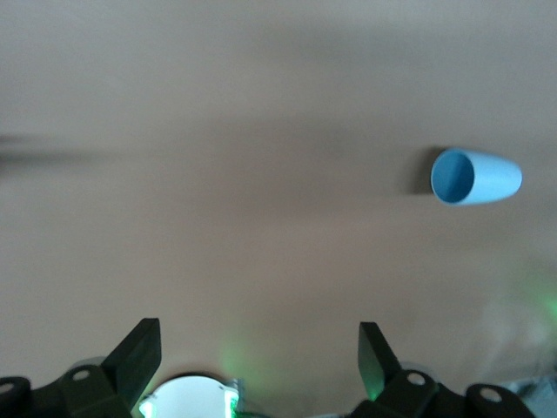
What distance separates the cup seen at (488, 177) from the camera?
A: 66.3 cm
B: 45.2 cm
B: 45.2 cm
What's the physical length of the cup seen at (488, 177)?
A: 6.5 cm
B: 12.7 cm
B: 12.7 cm
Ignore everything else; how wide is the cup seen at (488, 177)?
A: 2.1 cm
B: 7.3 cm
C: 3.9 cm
B: 7.3 cm
